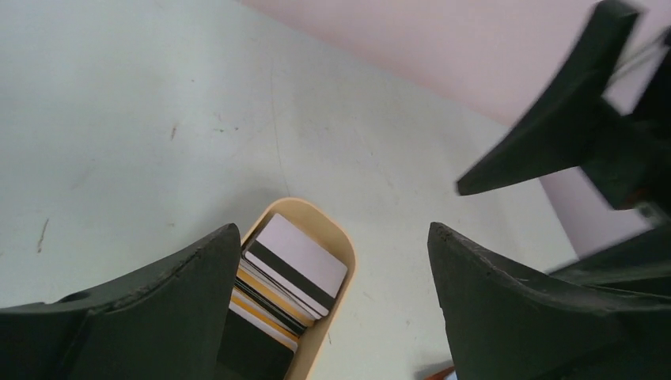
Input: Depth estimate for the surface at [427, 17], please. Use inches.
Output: around 22.1 in
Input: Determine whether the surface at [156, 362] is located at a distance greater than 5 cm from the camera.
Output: yes
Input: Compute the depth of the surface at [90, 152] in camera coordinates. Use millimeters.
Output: around 282 mm
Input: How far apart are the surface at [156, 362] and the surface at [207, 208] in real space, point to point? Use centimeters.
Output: around 24.9 cm
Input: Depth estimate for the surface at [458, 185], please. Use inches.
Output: around 8.8 in
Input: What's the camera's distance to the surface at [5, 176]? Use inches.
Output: around 9.5 in
